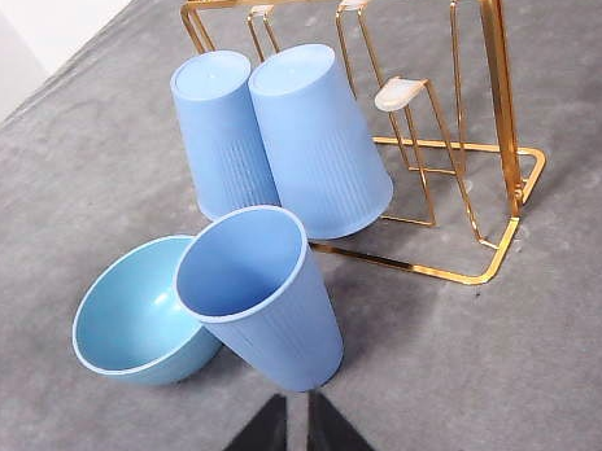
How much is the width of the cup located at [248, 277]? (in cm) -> A grasp on the cup located at [248, 277] requires a jaw opening of about 7.2 centimeters.
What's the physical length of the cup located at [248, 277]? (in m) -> The physical length of the cup located at [248, 277] comes to roughly 0.120 meters.
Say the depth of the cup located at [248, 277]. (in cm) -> From the lens, the cup located at [248, 277] is about 37.7 centimeters away.
